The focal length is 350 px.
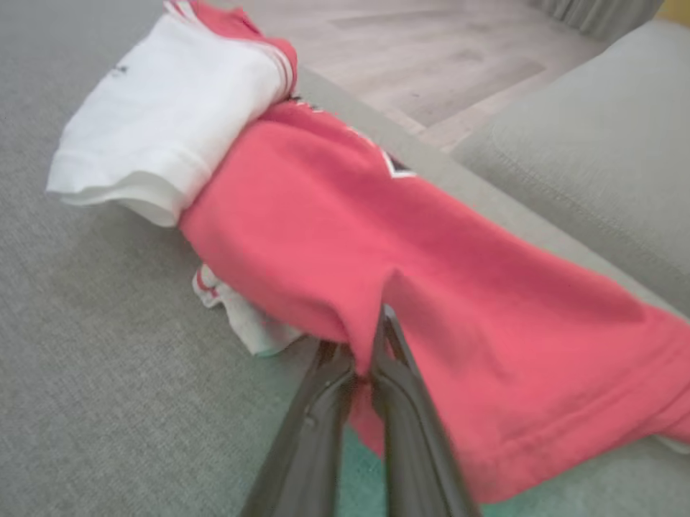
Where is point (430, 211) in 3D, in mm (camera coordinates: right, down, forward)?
(38, -21, 156)

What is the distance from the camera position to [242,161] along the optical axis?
139mm

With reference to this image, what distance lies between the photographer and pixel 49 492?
9.9cm

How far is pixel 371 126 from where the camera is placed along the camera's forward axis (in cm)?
29.3

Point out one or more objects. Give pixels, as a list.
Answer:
- garment [365, 243]

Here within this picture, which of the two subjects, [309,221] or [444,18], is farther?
[444,18]

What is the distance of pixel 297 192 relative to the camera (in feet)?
0.450

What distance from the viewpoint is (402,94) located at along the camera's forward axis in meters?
1.261

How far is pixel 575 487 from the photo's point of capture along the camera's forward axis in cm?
12.3

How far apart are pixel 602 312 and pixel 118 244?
9.10 inches

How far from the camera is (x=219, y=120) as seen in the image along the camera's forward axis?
141 millimetres

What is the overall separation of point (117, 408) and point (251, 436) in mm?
46

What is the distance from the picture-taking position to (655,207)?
358mm

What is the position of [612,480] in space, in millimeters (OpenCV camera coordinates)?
(106, 88, 126)

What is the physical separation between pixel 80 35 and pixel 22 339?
0.287 metres

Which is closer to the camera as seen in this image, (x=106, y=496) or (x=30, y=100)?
(x=106, y=496)

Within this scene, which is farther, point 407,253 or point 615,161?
point 615,161

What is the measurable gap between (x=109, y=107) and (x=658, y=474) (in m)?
0.267
